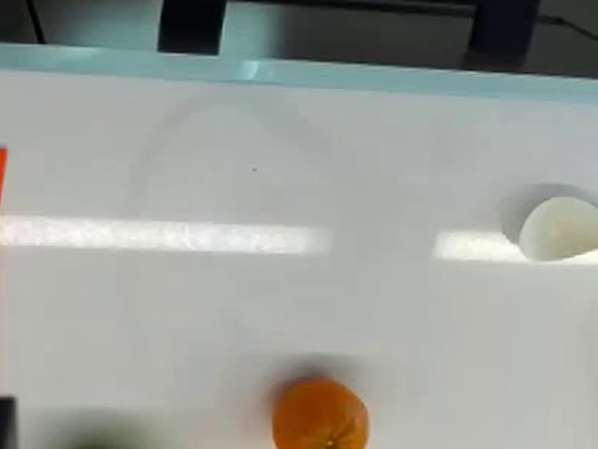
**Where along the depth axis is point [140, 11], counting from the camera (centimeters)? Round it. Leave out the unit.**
74

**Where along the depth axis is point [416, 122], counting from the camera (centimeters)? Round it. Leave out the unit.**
56

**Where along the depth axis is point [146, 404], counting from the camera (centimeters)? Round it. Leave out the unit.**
58

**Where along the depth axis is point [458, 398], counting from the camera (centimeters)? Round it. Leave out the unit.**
64

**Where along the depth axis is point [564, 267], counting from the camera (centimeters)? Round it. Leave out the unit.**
62

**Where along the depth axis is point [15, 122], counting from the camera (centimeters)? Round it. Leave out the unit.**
50

